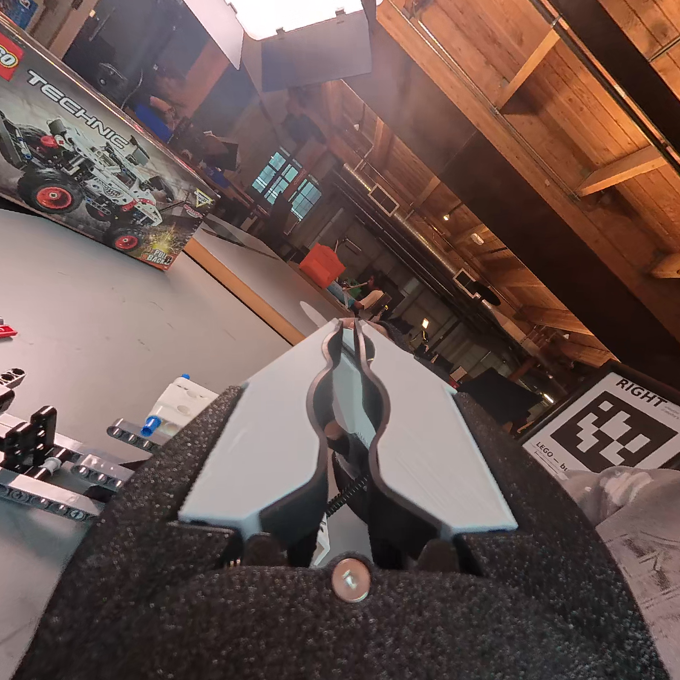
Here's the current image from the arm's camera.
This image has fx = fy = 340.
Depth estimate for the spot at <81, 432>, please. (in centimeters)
21.4 cm

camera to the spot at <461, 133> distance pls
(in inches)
149.2 in

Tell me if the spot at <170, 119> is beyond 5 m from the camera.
nope

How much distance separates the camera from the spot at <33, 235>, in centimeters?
36.0 cm

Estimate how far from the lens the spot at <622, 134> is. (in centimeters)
308.5 cm

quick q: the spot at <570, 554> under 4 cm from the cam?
nope

